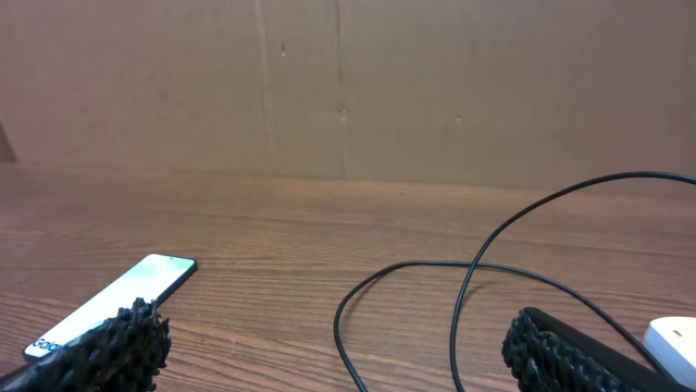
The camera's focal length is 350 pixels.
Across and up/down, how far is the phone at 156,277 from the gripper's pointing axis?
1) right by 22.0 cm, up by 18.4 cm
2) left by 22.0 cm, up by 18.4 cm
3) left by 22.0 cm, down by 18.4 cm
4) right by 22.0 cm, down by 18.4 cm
3
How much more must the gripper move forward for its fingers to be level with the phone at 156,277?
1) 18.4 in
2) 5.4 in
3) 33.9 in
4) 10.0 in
4
